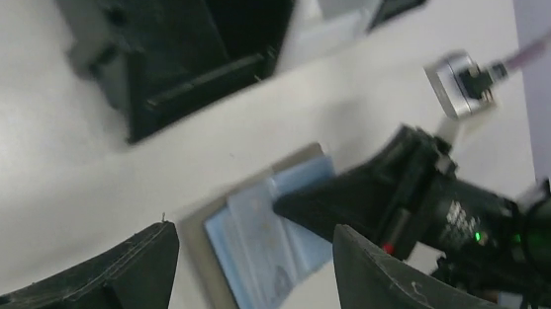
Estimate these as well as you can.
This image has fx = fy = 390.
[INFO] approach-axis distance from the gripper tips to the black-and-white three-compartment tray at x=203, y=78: 4.5 in.
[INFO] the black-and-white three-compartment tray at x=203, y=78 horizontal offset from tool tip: 1.3 in left.
